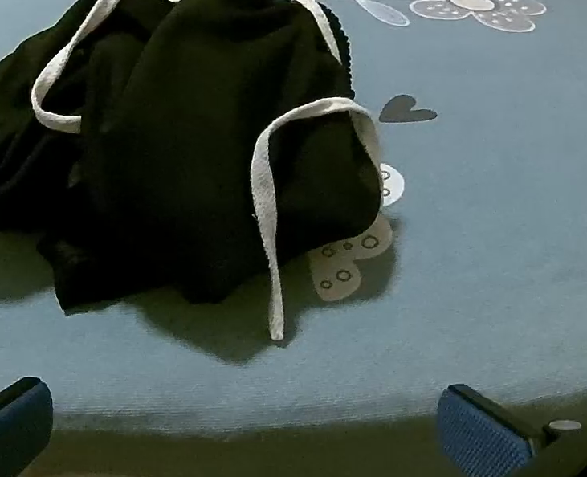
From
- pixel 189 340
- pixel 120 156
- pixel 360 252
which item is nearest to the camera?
pixel 120 156

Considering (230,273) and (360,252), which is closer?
(230,273)

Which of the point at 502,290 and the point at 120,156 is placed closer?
the point at 120,156

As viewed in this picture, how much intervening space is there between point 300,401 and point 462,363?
8.4 cm

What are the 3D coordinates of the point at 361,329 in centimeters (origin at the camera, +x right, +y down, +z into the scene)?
(3.5, 4.6, 30.2)

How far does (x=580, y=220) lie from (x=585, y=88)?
17.5 cm

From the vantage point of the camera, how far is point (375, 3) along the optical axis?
558mm

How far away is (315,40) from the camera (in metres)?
0.306

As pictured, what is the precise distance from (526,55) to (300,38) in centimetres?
29.6

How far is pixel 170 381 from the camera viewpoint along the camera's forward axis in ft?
0.912

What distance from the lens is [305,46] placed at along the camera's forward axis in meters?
0.299

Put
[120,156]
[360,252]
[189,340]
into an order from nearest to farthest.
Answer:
1. [120,156]
2. [189,340]
3. [360,252]

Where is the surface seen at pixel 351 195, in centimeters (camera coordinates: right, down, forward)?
(2.8, -2.1, 29.0)

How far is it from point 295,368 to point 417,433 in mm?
67

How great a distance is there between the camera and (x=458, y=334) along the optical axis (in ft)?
0.986

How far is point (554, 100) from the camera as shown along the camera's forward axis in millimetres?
451

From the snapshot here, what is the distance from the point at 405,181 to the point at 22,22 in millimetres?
420

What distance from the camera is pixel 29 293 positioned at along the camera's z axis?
30.8 centimetres

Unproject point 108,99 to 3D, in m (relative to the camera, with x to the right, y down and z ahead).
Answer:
(-0.085, -0.065, 0.263)

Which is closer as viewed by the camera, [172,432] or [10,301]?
[172,432]

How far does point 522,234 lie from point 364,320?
12.1 cm

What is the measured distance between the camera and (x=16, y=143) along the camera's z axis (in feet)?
0.903

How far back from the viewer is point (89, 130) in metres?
0.262
